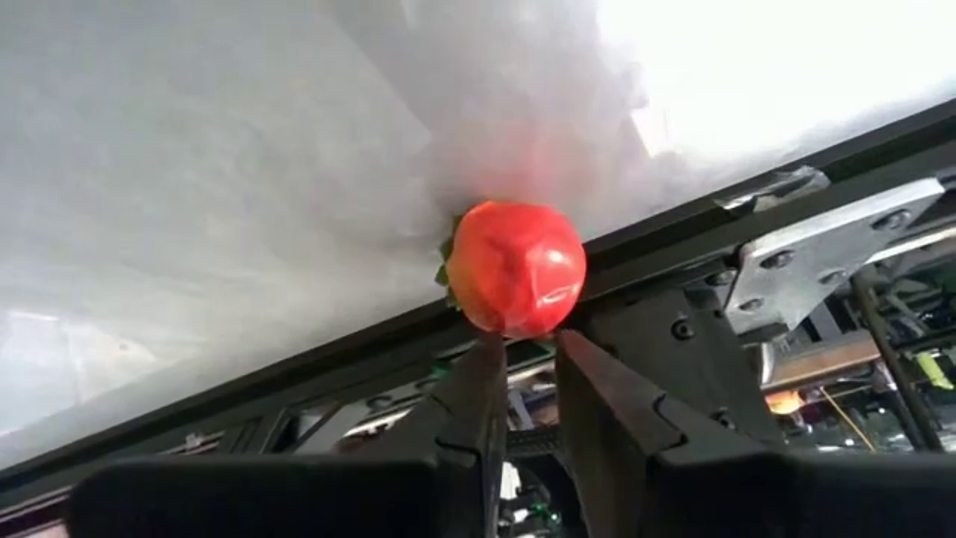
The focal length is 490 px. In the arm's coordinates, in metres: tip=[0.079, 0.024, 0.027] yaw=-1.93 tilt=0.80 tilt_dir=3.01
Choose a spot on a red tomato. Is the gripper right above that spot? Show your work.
Red tomato: at (514, 269)
Spot straight below the gripper: (493, 215)
Error right in the picture: about -0.001 m
Error up in the picture: about 0.014 m, ignoring height (the point only appears below the landing spot because of the viewpoint)
Picture right, in the arm's axes = (cos(yaw), sin(yaw)) = (cos(-1.93), sin(-1.93)) = (-0.352, -0.936)
Picture up, in the arm's axes = (-sin(yaw), cos(yaw)) = (0.936, -0.352)
Move = error right * picture right + error up * picture up = -0.001 * (-0.352, -0.936) + 0.014 * (0.936, -0.352) = (0.013, -0.004) m
Goal = tip + move = (0.079, 0.024) + (0.013, -0.004) = (0.092, 0.020) m
Length of the move = sqrt(0.013^2 + (-0.004)^2) = 0.014 m
Lined up (within 0.02 m)? 0.014 < 0.02, so yes
